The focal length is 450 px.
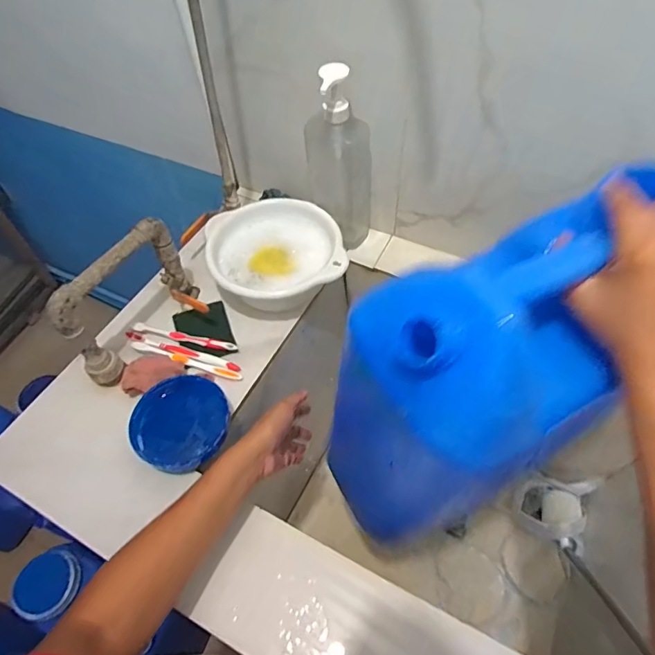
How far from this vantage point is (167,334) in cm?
69.5

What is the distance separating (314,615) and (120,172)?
1739 millimetres

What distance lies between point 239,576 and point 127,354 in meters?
0.357

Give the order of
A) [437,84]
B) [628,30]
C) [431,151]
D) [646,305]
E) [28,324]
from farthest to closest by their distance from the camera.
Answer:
[28,324], [431,151], [437,84], [628,30], [646,305]

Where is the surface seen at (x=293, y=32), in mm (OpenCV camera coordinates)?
(-46, -396, 609)

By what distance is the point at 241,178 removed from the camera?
33.91 inches

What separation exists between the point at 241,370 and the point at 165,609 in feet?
1.014

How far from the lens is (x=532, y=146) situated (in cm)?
56.6

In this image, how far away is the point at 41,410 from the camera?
0.635 metres

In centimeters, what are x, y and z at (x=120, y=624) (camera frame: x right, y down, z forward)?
(-17.1, 24.5, 37.5)

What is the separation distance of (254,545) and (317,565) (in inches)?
3.00

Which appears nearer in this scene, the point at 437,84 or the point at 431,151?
the point at 437,84

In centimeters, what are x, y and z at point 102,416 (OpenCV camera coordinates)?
(-32.7, 12.9, 65.9)

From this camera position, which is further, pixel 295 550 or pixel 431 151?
pixel 431 151

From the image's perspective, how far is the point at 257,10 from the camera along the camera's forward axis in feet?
2.046

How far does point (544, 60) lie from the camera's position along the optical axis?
0.507 m

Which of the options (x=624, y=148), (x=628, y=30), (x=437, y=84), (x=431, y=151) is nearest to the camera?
(x=628, y=30)

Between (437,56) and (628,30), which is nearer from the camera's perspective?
(628,30)

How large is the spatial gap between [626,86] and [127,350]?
709 millimetres

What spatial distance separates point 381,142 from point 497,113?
0.535 feet

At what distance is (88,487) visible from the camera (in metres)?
0.641

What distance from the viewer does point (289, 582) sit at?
1.657 ft

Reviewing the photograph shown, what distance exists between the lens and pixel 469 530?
2.995 ft
